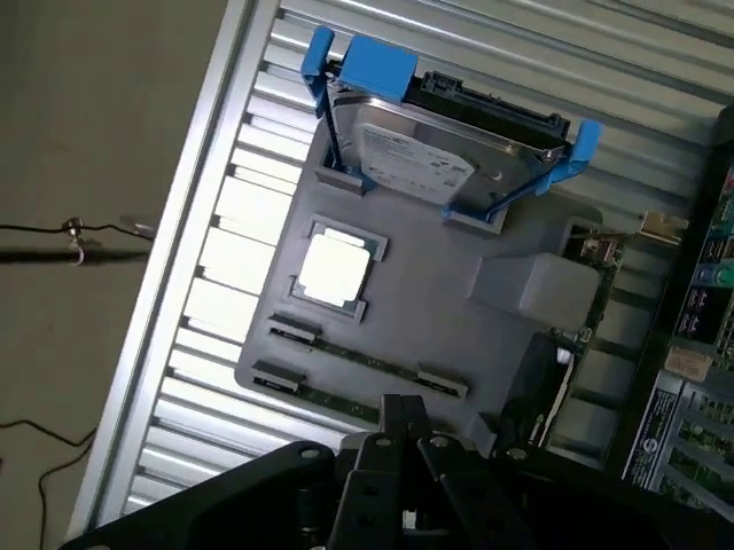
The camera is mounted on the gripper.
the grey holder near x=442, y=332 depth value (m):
0.327
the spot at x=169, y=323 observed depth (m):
0.339
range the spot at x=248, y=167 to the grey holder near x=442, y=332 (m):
0.188
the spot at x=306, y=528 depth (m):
0.101
